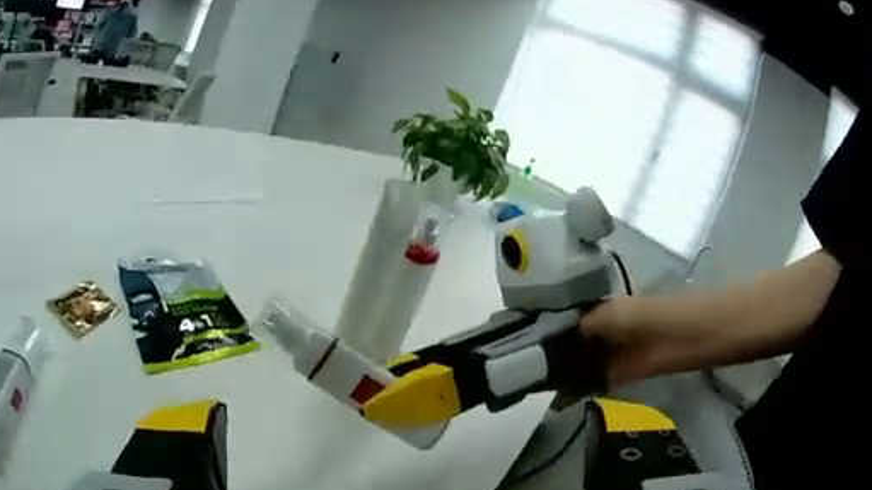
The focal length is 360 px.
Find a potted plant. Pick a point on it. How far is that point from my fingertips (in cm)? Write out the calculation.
Where the fingertips would meet: at (399, 382), depth ~ 12.4 cm
Potted plant: at (458, 147), depth ~ 102.5 cm
Forward = object depth - fingertip depth = 102.5 - 12.4 = 90.1 cm
Right of the fingertips ~ 15.2 cm
Down from the fingertips ~ -32.7 cm
Total distance = sqrt(forward**2 + right**2 + down**2) = sqrt(90.1**2 + 15.2**2 + (-32.7)**2) = 97.0 cm
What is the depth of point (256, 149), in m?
0.967
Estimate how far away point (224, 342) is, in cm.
29.5
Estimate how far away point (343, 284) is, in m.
0.484
